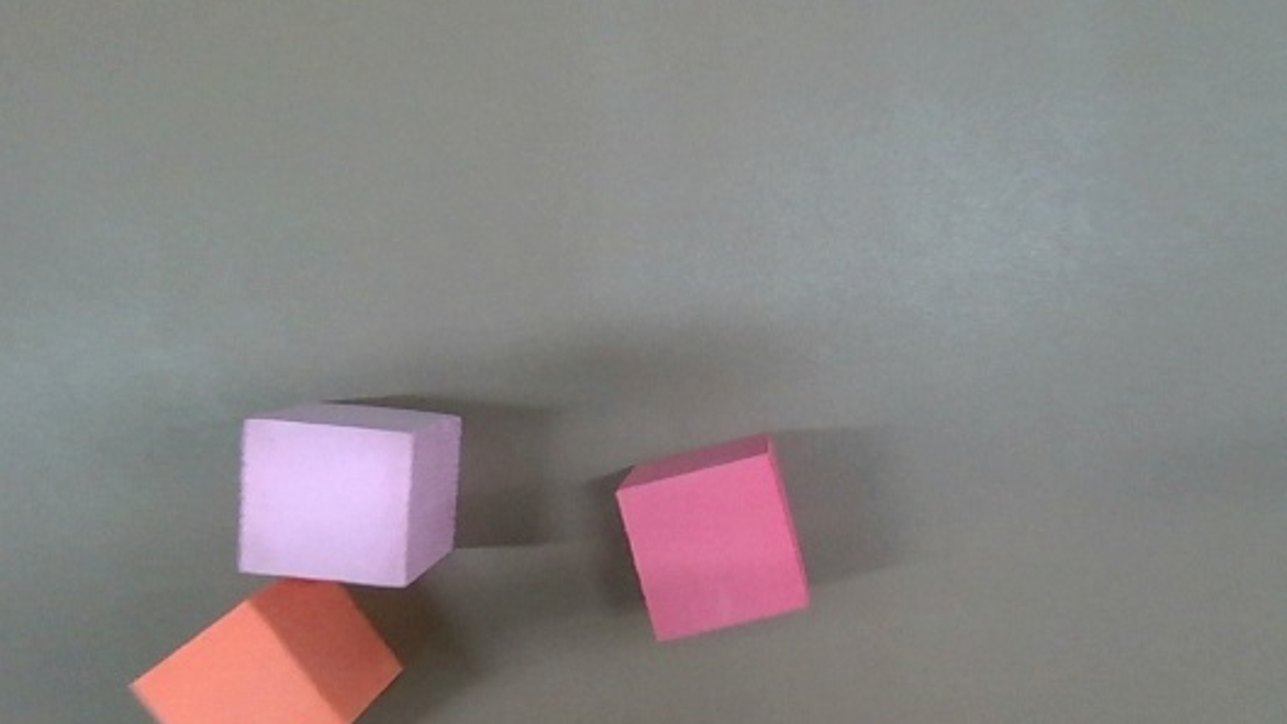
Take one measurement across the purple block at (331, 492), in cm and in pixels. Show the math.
Real span ≈ 7.9 cm
Edge pixels: (243, 487), (454, 501)
Span in pixels = √((454 - 243)² + (501 - 487)²) = 211 px
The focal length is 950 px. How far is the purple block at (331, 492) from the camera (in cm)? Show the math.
Depth = focal length × real span / span in pixels = 950 × 7.9 / 211 = 35.6 cm
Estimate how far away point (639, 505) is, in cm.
35.0
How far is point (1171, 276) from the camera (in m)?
0.392
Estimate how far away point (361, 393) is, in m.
0.402
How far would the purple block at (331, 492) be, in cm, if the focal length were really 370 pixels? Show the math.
Depth = focal length × real span / span in pixels = 370 × 7.9 / 211 = 13.9 cm
